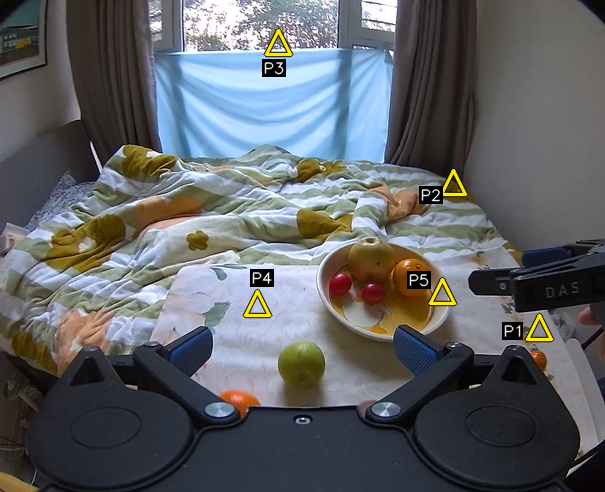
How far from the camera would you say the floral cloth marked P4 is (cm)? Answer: About 39 cm
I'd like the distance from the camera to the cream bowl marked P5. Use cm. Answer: About 38 cm
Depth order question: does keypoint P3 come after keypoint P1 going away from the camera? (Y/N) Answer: Y
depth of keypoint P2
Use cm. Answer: About 116 cm
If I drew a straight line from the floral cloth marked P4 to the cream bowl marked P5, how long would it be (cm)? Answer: About 27 cm
